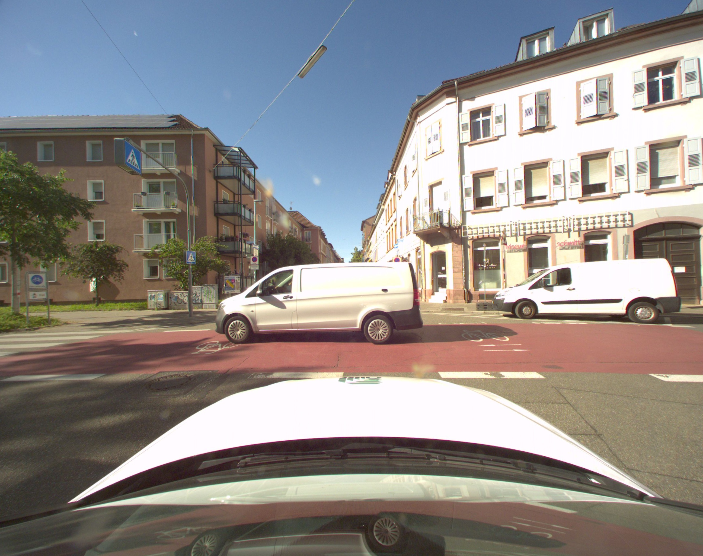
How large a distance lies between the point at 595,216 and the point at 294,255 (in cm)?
2396

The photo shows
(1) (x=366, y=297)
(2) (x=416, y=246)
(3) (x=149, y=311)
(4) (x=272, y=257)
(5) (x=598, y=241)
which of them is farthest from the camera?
(4) (x=272, y=257)

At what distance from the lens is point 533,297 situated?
901 centimetres

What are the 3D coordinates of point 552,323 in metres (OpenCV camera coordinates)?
(5.87, 1.40, 7.89)

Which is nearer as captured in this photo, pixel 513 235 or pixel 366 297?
pixel 366 297

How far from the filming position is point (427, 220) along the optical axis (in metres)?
16.2

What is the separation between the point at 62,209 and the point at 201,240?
271 inches

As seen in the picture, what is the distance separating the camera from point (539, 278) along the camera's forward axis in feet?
29.5

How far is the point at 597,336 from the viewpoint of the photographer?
6.08 m

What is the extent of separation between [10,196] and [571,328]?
63.4 feet

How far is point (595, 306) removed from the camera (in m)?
8.35

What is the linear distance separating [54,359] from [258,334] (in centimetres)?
390

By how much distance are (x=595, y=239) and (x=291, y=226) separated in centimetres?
4000

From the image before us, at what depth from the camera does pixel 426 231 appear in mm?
15290

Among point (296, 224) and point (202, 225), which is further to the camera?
point (296, 224)

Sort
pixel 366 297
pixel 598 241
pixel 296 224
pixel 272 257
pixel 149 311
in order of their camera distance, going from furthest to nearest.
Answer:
pixel 296 224, pixel 272 257, pixel 149 311, pixel 598 241, pixel 366 297

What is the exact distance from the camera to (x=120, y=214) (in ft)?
61.0

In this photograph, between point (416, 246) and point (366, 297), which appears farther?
point (416, 246)

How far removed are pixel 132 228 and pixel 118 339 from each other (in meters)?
15.4

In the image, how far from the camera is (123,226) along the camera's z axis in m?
18.6

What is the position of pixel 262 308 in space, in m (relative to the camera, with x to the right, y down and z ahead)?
(-2.29, 0.77, 6.40)

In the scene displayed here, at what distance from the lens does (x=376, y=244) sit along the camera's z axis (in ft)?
157

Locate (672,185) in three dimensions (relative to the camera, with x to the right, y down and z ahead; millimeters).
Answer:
(14022, -3984, 11656)
